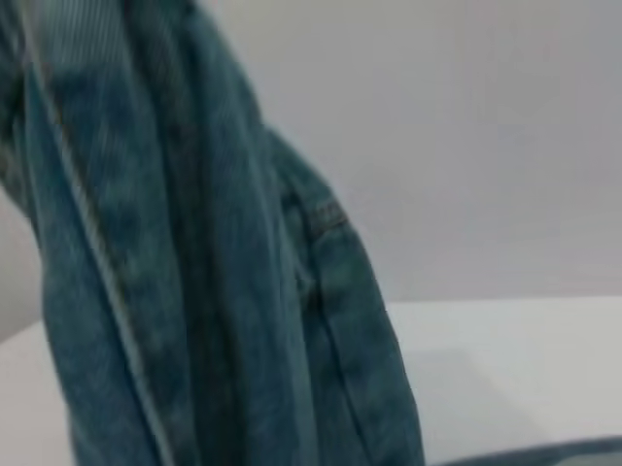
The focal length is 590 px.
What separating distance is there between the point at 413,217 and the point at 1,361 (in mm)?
449

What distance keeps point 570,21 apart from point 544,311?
0.172 meters

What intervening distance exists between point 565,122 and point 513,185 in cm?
4.8

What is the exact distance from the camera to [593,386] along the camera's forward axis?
0.289m

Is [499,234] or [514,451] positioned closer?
[514,451]

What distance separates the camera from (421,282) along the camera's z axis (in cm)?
42.2

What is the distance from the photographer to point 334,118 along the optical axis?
0.383 metres

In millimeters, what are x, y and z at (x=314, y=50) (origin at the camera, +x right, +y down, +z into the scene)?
(-2, -114, 365)

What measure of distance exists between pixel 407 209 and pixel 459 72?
97mm

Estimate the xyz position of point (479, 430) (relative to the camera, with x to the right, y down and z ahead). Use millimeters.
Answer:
(78, 95, 285)

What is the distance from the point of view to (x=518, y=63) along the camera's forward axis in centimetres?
32.6

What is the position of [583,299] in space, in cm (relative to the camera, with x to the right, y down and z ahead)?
(16.7, 4.1, 37.3)

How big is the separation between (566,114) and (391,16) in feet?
0.368

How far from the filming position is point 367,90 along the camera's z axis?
366mm

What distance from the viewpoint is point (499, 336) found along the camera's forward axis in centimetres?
35.9

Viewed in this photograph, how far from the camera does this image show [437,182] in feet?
1.243

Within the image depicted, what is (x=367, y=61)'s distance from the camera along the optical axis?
1.170ft

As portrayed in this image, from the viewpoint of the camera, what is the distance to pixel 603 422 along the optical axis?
0.872 ft

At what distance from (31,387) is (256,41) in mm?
354
